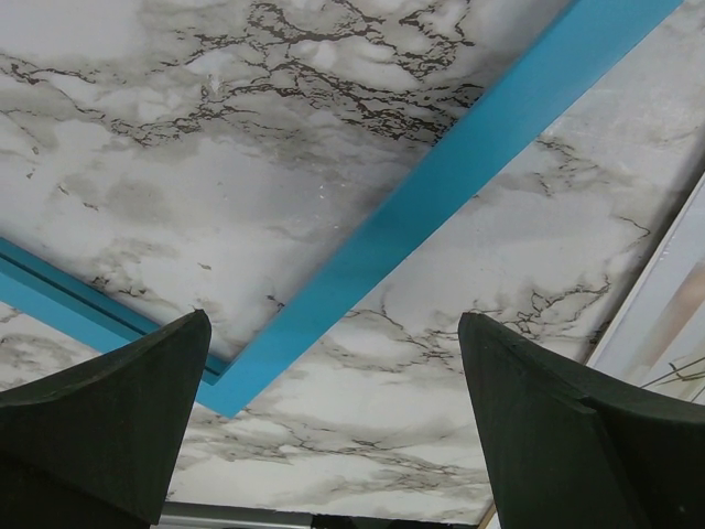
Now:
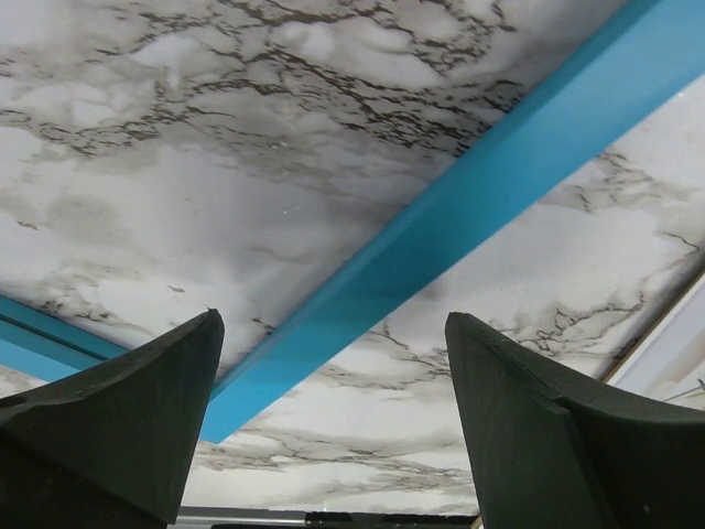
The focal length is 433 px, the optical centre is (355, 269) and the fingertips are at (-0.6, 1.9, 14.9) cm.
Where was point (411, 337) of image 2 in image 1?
[405, 316]
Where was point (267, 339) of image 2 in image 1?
[276, 317]
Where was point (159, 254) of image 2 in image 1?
[193, 233]
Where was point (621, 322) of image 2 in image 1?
[592, 304]
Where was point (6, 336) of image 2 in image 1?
[72, 307]
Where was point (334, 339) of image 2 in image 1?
[330, 316]
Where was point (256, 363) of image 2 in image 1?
[265, 340]
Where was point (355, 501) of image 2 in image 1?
[359, 503]
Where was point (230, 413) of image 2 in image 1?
[239, 392]
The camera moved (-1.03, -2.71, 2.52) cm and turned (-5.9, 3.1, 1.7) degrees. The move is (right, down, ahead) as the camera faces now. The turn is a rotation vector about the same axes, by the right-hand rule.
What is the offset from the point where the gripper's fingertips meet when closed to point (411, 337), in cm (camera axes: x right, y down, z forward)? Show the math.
Same point in image 1: (405, 316)
Lens distortion: small
Corrected for the turn = (405, 316) rotated by (5.9, -3.1, -1.7) degrees = (382, 270)
Disparity in y = 270 - 337 = -67 px
Pixels from centre = 270 - 269 = 1 px
Depth = (focal length × move down - pixels from centre × move ahead) / disparity = (433 × (-2.71) - 1 × 2.52) / (-67) = (-1173.43 - 2.52) / (-67) = -1175.95 / (-67) = 17.6 cm
Right of the camera = (x - centre x) × depth / focal length = (411 - 355) × 17.6 / 433 = 2.3 cm
Down from the camera = (y - centre y) × depth / focal length = (337 - 269) × 17.6 / 433 = 2.8 cm
Offset = (right, down, depth) - fingertips = (2.3, 2.8, 17.6) - (-0.6, 1.9, 14.9) = (2.9, 0.9, 2.7) cm
Is that point where the fingertips would close? no
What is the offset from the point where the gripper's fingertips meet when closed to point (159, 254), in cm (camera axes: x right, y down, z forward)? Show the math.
Same point in image 1: (193, 233)
Lens distortion: small
Corrected for the turn = (193, 233) rotated by (5.9, -3.1, -1.7) degrees = (162, 192)
Disparity in y = 192 - 254 = -62 px
Pixels from centre = 192 - 269 = -77 px
Depth = (focal length × move down - pixels from centre × move ahead) / disparity = (433 × (-2.71) - (-77) × 2.52) / (-62) = (-1173.43 - (-194.04)) / (-62) = -979.39 / (-62) = 15.8 cm
Right of the camera = (x - centre x) × depth / focal length = (159 - 355) × 15.8 / 433 = -7.2 cm
Down from the camera = (y - centre y) × depth / focal length = (254 - 269) × 15.8 / 433 = -0.5 cm
Offset = (right, down, depth) - fingertips = (-7.2, -0.5, 15.8) - (-0.6, 1.9, 14.9) = (-6.6, -2.4, 0.9) cm
Is that point where the fingertips would close? no
